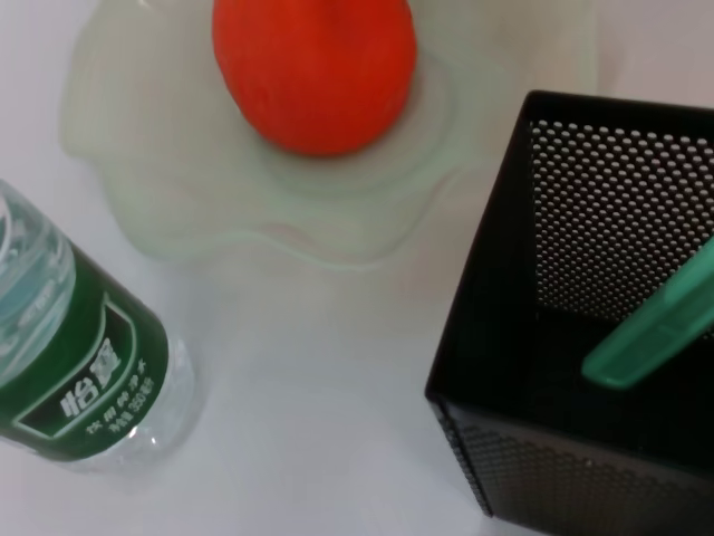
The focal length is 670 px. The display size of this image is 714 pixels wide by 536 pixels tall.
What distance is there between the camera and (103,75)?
12.90 inches

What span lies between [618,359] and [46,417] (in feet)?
0.542

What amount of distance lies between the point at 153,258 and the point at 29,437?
0.110 m

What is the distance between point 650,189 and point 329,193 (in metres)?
0.153

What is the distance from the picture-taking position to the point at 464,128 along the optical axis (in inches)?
11.23

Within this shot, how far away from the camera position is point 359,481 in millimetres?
223

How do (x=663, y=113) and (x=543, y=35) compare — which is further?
(x=543, y=35)

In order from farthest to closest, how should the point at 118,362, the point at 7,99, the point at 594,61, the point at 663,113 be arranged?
the point at 7,99, the point at 594,61, the point at 118,362, the point at 663,113

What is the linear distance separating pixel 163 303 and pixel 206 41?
127 mm

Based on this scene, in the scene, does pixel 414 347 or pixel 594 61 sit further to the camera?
pixel 594 61

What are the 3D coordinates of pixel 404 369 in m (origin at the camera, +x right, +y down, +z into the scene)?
(0.014, 0.035, 0.239)

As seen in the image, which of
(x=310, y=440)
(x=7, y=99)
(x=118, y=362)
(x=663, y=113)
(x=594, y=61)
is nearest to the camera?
(x=663, y=113)

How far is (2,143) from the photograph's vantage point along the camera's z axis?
14.14 inches

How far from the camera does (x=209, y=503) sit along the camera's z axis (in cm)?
23.2

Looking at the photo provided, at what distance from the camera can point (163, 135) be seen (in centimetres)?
31.6

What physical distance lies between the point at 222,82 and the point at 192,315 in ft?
0.377

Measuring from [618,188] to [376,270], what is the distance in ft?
0.388

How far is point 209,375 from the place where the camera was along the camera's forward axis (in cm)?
25.7

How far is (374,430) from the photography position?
23.0 centimetres

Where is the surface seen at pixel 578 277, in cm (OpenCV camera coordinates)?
(6.3, 0.2, 20.0)

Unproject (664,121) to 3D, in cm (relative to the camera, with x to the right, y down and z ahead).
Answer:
(6.0, -3.0, 13.7)

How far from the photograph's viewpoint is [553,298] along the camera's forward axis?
0.218 m
